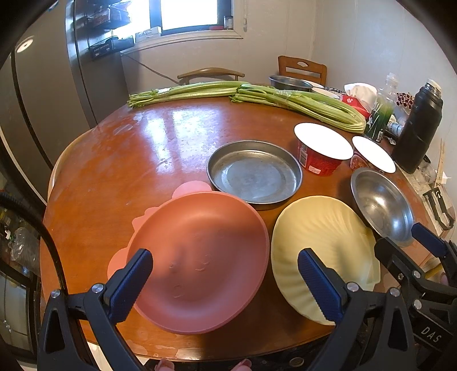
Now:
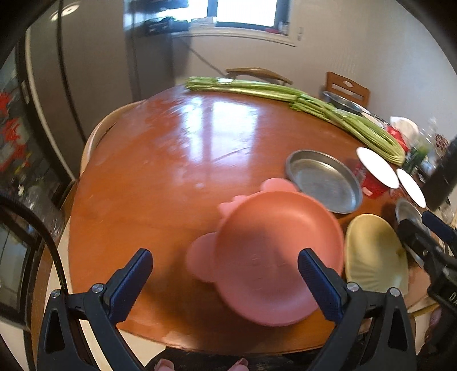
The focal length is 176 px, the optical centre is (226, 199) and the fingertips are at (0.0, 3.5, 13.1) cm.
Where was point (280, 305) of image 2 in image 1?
[203, 310]
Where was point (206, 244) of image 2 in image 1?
[121, 260]
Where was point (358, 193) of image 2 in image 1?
[299, 174]
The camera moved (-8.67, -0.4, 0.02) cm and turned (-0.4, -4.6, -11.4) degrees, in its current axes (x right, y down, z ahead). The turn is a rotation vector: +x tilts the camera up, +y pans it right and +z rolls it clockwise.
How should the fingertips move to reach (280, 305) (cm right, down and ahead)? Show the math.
Same point in image 1: (203, 310)
Lens distortion: too large to triangulate
Depth by eye ~ 13.6 cm
Right of the camera ~ 5.0 cm
Down from the camera ~ 9.9 cm
Offset = (right, down, depth) - fingertips = (5.0, 9.9, 13.6) - (0.0, 3.5, 13.1) = (5.0, 6.4, 0.5) cm
If I closed now, would that point be between the fingertips? no
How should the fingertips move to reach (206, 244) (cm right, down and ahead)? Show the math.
Same point in image 1: (121, 260)
Lens distortion: too large to triangulate
Depth by eye ~ 15.8 cm
Right of the camera ~ -1.9 cm
Down from the camera ~ 4.2 cm
Offset = (right, down, depth) - fingertips = (-1.9, 4.2, 15.8) - (0.0, 3.5, 13.1) = (-1.9, 0.7, 2.7) cm
If I closed now, would that point be between the fingertips? no
